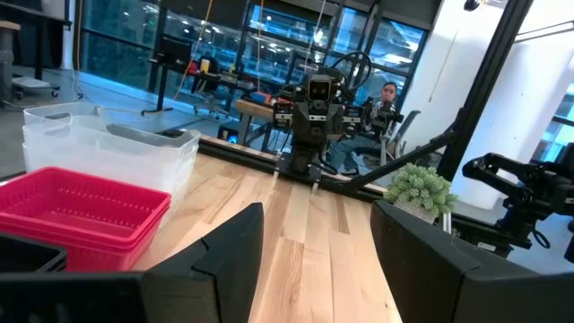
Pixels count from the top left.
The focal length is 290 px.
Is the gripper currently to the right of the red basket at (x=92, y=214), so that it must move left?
yep
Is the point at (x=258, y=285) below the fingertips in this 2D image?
yep
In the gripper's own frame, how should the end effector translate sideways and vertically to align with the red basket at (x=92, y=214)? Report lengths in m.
left 0.261 metres, down 0.129 metres
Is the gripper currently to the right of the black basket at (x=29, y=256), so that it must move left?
yep
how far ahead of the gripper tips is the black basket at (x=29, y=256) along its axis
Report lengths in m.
0.095 metres
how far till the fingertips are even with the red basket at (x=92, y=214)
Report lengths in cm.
22.4 centimetres
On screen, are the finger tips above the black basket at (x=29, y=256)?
yep
